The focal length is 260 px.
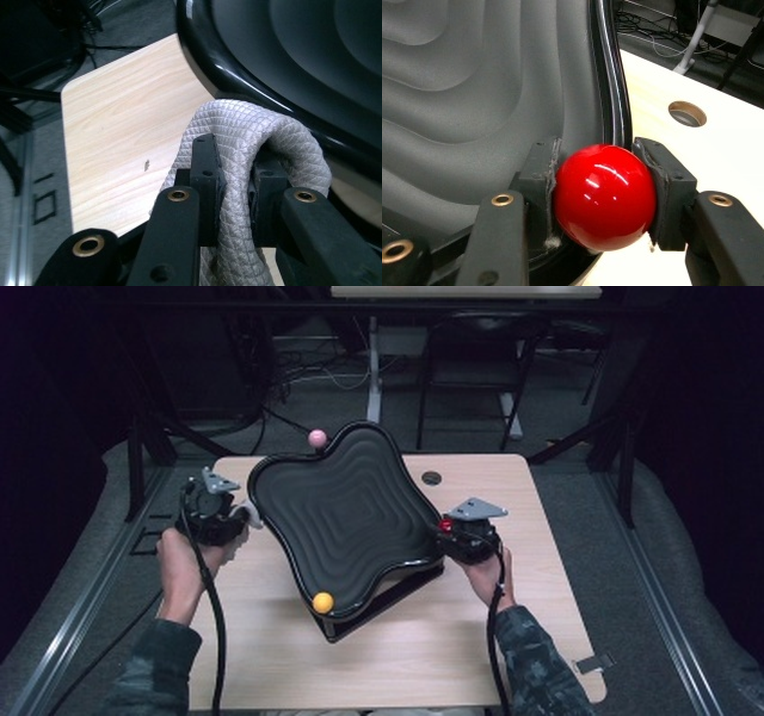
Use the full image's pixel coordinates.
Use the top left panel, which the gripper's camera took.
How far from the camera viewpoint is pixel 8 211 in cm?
114.1

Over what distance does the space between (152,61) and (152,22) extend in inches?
48.57

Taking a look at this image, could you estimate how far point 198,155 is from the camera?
0.091 metres

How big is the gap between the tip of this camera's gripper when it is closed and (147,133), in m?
0.260

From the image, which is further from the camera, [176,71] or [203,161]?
[176,71]

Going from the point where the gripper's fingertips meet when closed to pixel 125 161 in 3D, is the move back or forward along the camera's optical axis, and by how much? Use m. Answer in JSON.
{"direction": "forward", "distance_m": 0.236}

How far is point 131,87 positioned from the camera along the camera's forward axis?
41.0 centimetres

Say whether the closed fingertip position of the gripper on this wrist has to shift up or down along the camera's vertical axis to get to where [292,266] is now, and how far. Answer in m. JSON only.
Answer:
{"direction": "down", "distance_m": 0.027}

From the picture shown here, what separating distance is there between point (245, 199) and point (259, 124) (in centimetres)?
2.6

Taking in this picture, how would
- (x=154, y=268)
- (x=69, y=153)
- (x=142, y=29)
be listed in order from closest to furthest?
1. (x=154, y=268)
2. (x=69, y=153)
3. (x=142, y=29)

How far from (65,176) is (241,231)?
1216 millimetres

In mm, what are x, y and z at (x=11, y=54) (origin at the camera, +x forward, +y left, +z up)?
(1298, 875, 435)

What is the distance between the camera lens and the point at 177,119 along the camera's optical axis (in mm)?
358

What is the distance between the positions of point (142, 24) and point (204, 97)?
53.16 inches

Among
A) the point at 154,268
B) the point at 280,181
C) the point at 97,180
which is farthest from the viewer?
the point at 97,180

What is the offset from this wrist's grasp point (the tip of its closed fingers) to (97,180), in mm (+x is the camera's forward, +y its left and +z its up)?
(234, 139, -43)

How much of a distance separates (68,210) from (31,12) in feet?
2.995

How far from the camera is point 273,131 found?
0.286 feet

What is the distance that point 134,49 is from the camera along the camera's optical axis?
4.680ft

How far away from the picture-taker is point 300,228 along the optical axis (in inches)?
2.39

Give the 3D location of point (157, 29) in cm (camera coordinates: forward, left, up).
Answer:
(146.6, 18.3, 64.5)

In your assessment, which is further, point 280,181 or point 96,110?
point 96,110

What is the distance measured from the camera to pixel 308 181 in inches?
3.67

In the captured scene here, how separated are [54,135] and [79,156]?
1.044 metres

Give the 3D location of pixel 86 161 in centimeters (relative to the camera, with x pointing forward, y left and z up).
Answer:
(36.5, 14.4, -2.6)

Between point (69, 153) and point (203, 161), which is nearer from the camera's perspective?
point (203, 161)

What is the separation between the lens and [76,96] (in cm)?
43.4
